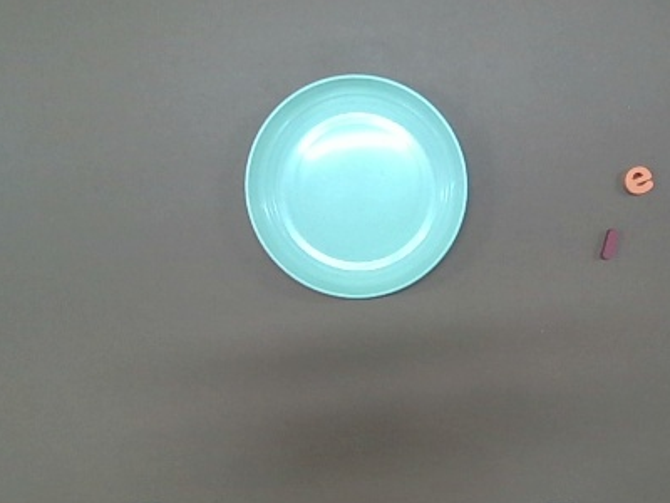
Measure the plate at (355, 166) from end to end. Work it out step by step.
Real span ≈ 19.7 cm
Edges: (355, 76), (355, 297)
Apparent span = 297 - 76 = 221 px
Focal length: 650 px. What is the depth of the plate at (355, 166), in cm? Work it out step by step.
Depth = focal length · real span / apparent span = 650 · 19.7 / 221 = 57.9 cm
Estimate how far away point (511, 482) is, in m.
0.642
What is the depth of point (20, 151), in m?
0.594
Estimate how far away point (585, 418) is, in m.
0.636
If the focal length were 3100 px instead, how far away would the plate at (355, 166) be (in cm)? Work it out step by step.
Depth = focal length · real span / apparent span = 3100 · 19.7 / 221 = 276.3 cm
